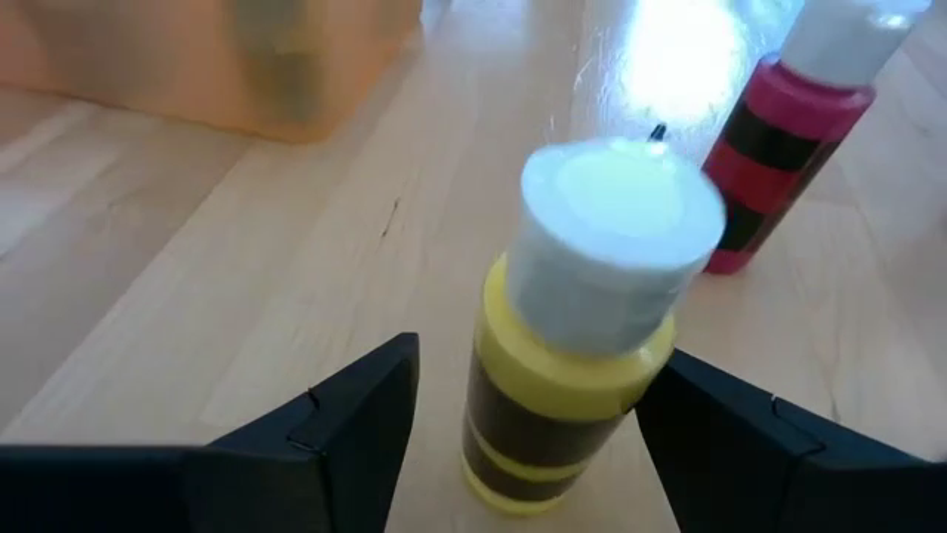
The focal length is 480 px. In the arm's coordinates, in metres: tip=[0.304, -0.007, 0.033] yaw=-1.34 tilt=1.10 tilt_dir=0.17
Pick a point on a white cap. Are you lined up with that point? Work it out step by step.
White cap: at (623, 205)
Going straight down, the gripper lands at: (522, 354)
Gap right in the picture ≈ 0.002 m
Gap up in the picture ≈ -0.013 m (as if seen from straight overhead; perspective puts the point's pixel above the landing spot)
Picture right, in the arm's axes = (cos(yaw), sin(yaw)) = (cos(-1.34), sin(-1.34)) = (0.229, -0.973)
Picture up, in the arm's axes = (-sin(yaw), cos(yaw)) = (0.973, 0.229)
Move = gap right · picture right + gap up · picture up = 0.002 · (0.229, -0.973) + (-0.013) · (0.973, 0.229) = (-0.012, -0.005) m
Target = tip + move = (0.304, -0.007) + (-0.012, -0.005) = (0.292, -0.012) m
Length of the move = √((-0.012)² + (-0.005)²) = 0.013 m
Lined up (within 0.02 m)? 0.013 < 0.02, so yes
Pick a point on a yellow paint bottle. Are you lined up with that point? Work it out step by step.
Yellow paint bottle: at (619, 234)
Going straight down, the gripper lands at: (522, 354)
Gap right in the picture ≈ 0.001 m
Gap up in the picture ≈ -0.018 m (as if seen from straight overhead; perspective puts the point's pixel above the landing spot)
Picture right, in the arm's axes = (cos(yaw), sin(yaw)) = (cos(-1.34), sin(-1.34)) = (0.229, -0.973)
Picture up, in the arm's axes = (-sin(yaw), cos(yaw)) = (0.973, 0.229)
Move = gap right · picture right + gap up · picture up = 0.001 · (0.229, -0.973) + (-0.018) · (0.973, 0.229) = (-0.017, -0.005) m
Target = tip + move = (0.304, -0.007) + (-0.017, -0.005) = (0.287, -0.012) m
Length of the move = √((-0.017)² + (-0.005)²) = 0.018 m
Lined up (within 0.02 m)? 0.018 < 0.02, so yes
